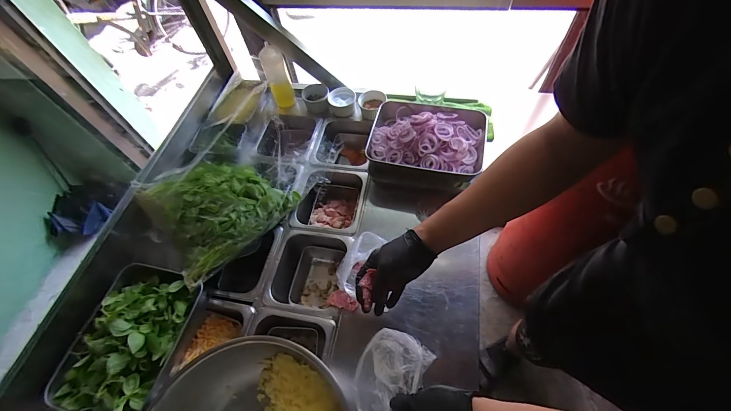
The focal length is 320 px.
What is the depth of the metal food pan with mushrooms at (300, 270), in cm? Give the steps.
Opposite edges: (315, 234), (299, 312)
True size ≈ 17.6 cm
Apparent size = √((315 - 299)² + (312 - 234)²) = 80 px
Depth = focal length × true size / apparent size = 320 × 17.6 / 80 = 70.4 cm
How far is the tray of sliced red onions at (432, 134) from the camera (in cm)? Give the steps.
Opposite edges: (371, 131), (484, 146)
True size ≈ 25.4 cm
Apparent size = √((484 - 371)² + (146 - 131)²) = 114 px
Depth = focal length × true size / apparent size = 320 × 25.4 / 114 = 71.3 cm
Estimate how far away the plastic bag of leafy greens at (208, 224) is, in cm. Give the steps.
Opposite edges: (183, 265), (300, 195)
True size ≈ 29.9 cm
Apparent size = √((300 - 183)² + (265 - 195)²) = 136 px
Depth = focal length × true size / apparent size = 320 × 29.9 / 136 = 70.4 cm
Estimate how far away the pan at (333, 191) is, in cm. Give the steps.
Opposite edges: (289, 217), (361, 217)
True size ≈ 17.5 cm
Apparent size = 361 - 289 = 72 px
Depth = focal length × true size / apparent size = 320 × 17.5 / 72 = 77.8 cm
